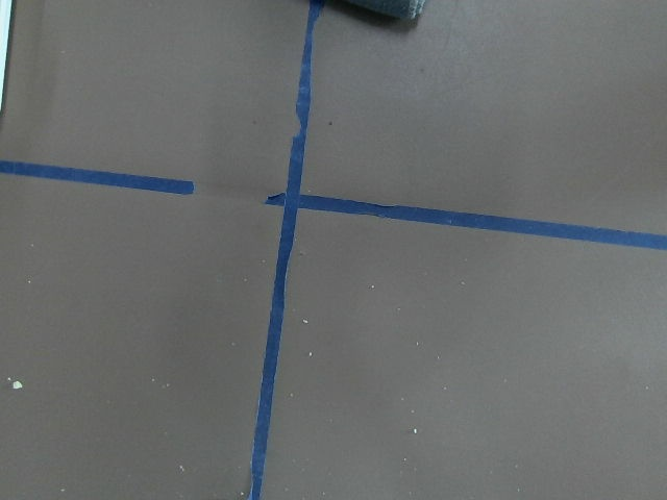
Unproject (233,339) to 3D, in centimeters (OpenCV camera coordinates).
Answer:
(-7.3, 6.6, 35.0)

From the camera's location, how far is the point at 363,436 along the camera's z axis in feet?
1.131

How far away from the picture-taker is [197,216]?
35.1cm

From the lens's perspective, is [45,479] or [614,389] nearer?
[614,389]

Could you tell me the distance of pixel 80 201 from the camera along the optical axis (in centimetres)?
35.7

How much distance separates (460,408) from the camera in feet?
1.116

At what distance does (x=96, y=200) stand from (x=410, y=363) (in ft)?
0.846

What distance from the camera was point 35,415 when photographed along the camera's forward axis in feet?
1.181

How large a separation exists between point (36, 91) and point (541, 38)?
14.49 inches

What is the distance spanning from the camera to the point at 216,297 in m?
0.351

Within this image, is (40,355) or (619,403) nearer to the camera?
(619,403)

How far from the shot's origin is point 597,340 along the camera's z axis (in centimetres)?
33.4

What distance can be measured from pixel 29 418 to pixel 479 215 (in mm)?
364

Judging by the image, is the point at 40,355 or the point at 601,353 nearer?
the point at 601,353

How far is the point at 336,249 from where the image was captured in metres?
0.345

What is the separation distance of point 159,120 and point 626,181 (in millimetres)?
333

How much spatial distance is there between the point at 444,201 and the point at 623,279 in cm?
13.4

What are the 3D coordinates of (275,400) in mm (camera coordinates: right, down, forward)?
(-43, 110, 348)

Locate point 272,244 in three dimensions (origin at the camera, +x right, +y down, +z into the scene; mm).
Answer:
(-45, -3, 348)

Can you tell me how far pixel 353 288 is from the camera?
344 mm

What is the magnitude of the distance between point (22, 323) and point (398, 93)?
12.82 inches
